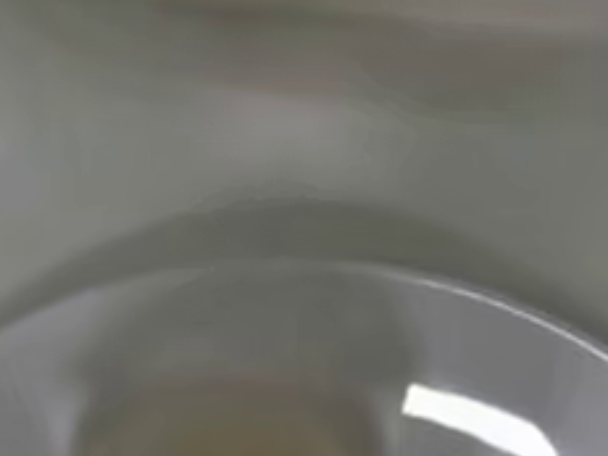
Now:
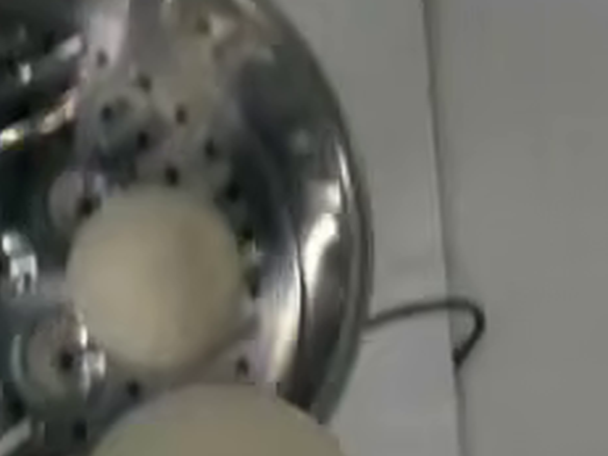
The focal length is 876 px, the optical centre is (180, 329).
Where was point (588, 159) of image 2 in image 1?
out of view
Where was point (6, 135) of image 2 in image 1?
out of view
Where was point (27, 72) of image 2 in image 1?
out of view
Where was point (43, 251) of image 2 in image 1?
out of view
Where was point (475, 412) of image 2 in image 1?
out of view
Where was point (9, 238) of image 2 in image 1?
out of view
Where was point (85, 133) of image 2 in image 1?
out of view
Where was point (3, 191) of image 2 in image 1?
out of view
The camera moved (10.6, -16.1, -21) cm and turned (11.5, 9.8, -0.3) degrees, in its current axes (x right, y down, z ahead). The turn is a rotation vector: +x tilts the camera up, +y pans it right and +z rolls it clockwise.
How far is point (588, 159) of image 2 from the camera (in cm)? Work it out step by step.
Same point in image 1: out of view, so can't triangulate
Depth by eye: about 63.9 cm
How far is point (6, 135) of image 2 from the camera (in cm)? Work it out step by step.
Same point in image 1: out of view, so can't triangulate
Depth by eye: about 41.6 cm
